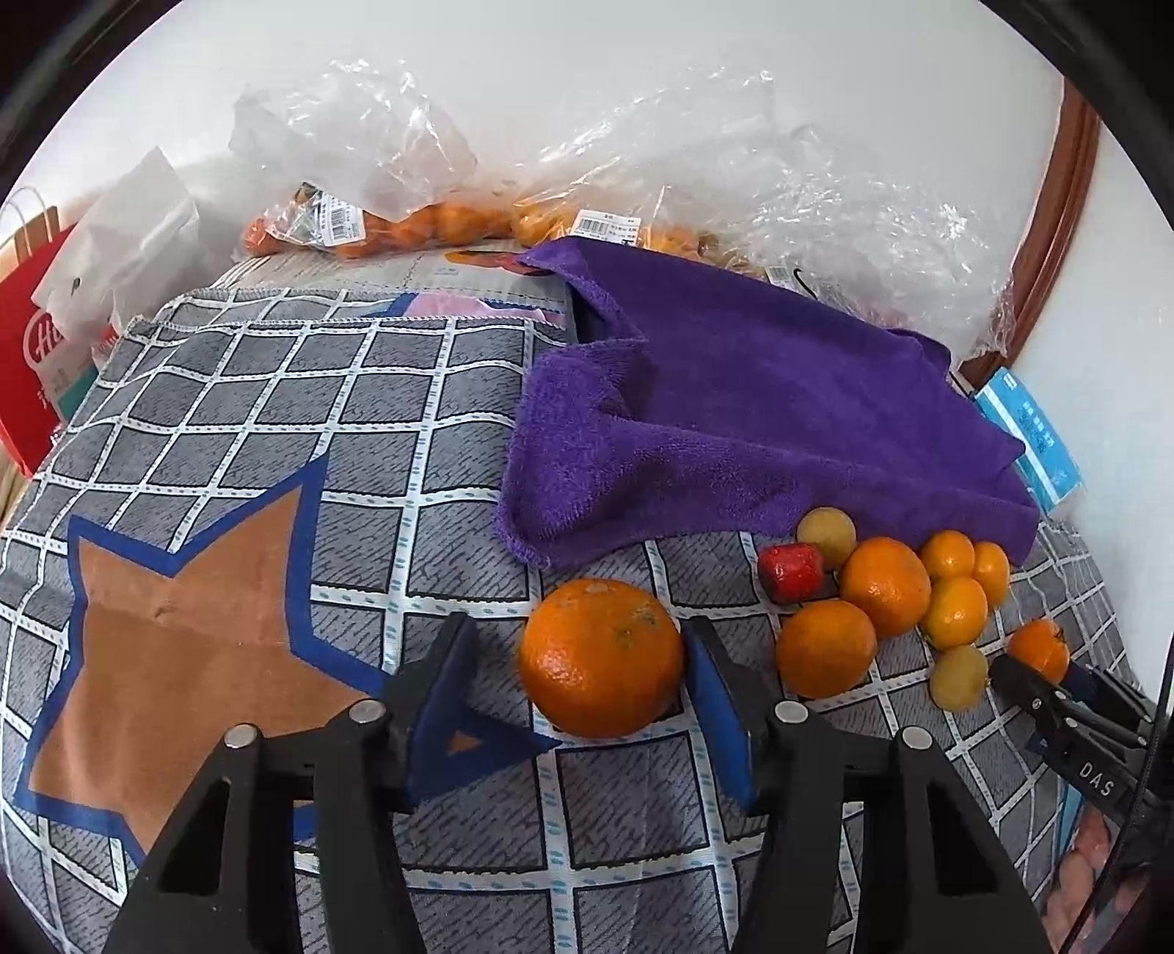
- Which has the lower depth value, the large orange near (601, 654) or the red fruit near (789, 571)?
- the large orange
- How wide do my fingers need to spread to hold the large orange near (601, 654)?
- roughly 39 millimetres
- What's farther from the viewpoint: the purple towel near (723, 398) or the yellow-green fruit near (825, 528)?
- the purple towel
